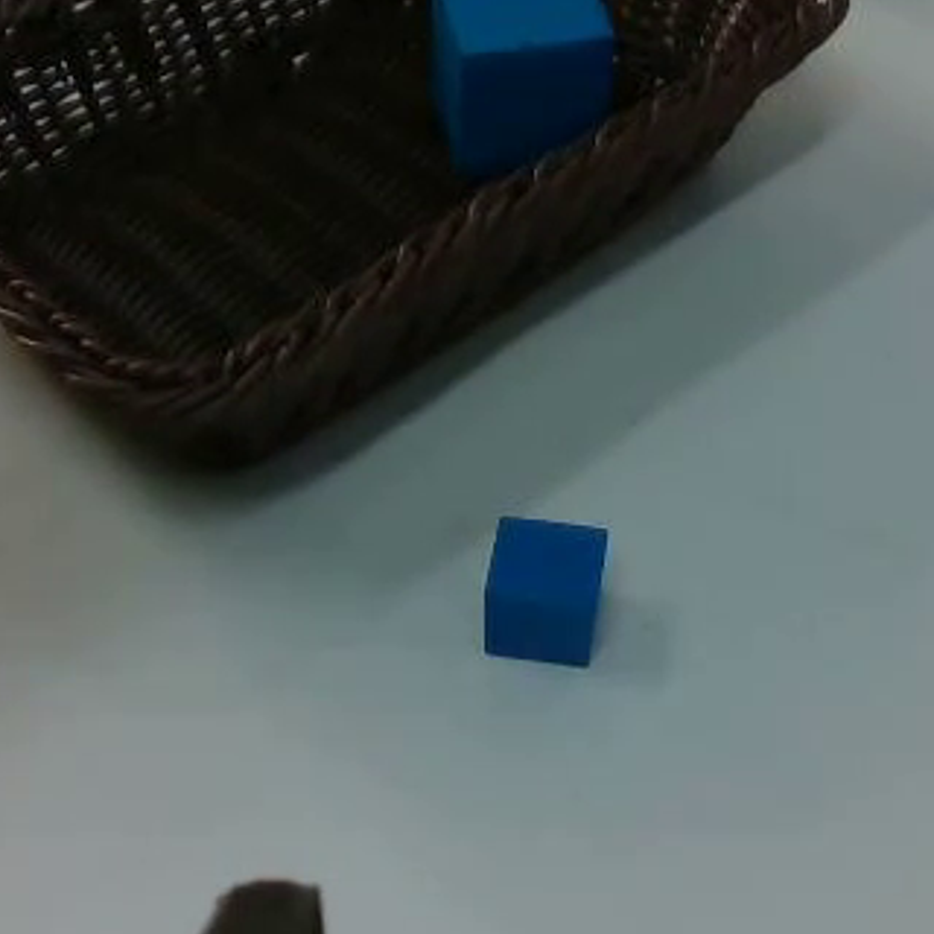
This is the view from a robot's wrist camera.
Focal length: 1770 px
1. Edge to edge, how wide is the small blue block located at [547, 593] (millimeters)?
approx. 30 millimeters
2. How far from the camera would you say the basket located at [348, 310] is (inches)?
approx. 18.9 inches
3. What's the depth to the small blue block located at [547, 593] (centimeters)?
approx. 45.9 centimeters
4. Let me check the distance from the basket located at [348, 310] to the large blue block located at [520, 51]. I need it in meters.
approx. 0.125 meters
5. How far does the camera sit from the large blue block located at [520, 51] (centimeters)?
approx. 55.2 centimeters
